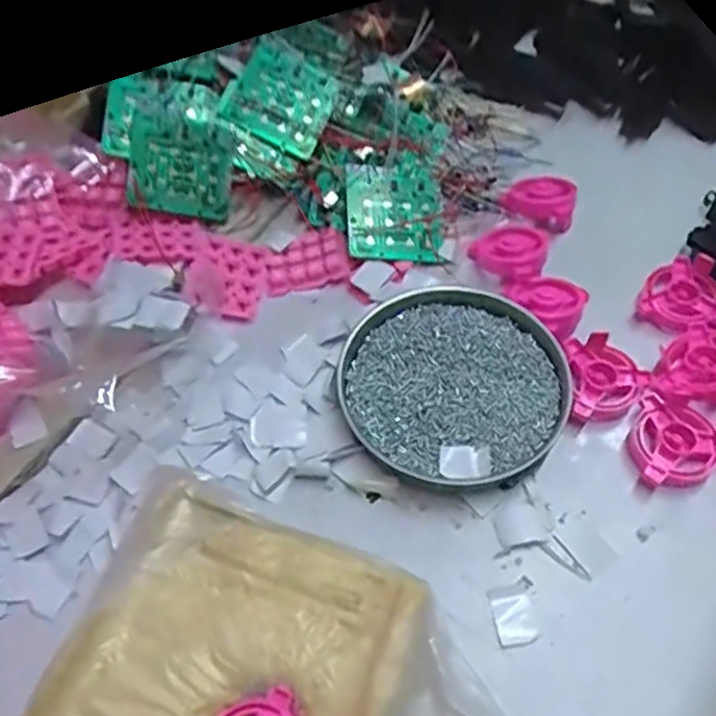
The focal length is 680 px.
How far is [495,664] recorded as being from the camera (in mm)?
342

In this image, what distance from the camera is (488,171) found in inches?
20.32

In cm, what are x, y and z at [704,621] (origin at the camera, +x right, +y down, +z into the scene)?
(17.8, 13.5, 34.8)

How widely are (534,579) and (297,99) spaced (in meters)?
0.37

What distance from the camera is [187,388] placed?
0.44 metres

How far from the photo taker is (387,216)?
0.48m

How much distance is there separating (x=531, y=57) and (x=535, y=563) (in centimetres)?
43.9

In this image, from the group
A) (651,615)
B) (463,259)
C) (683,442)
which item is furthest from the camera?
(463,259)

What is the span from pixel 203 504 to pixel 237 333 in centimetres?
13.2

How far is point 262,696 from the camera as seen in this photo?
1.049 feet

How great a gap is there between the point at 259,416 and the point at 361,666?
0.16 m

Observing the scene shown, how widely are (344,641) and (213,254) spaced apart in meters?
0.27

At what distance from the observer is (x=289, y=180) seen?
0.51m

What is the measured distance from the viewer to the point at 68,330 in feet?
1.41

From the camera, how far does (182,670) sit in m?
0.33

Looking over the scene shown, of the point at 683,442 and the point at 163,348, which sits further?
the point at 163,348

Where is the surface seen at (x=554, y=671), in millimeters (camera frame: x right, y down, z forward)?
(98, 157, 340)

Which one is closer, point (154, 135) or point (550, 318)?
point (550, 318)

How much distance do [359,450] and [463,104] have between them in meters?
0.32

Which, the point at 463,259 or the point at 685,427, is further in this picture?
the point at 463,259

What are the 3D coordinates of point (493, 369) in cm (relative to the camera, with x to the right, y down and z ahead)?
(8.5, 0.7, 42.4)

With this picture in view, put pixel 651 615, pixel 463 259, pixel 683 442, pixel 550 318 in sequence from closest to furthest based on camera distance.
pixel 651 615 → pixel 683 442 → pixel 550 318 → pixel 463 259

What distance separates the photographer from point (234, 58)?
509 mm
